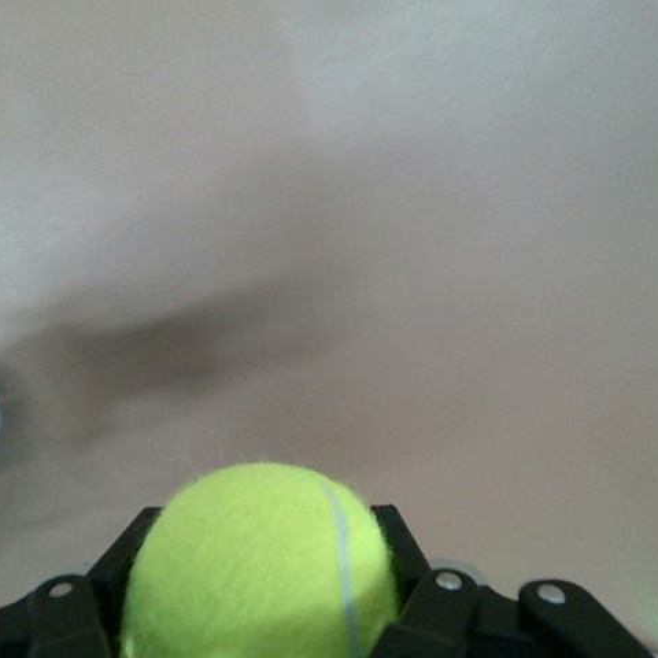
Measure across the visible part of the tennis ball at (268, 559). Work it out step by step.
True size ≈ 5.9 cm
Opposite edges: (135, 559), (391, 559)
Apparent size = 391 - 135 = 256 px
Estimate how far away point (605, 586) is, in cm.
54.8
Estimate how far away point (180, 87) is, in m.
0.393
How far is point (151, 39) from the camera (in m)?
0.382
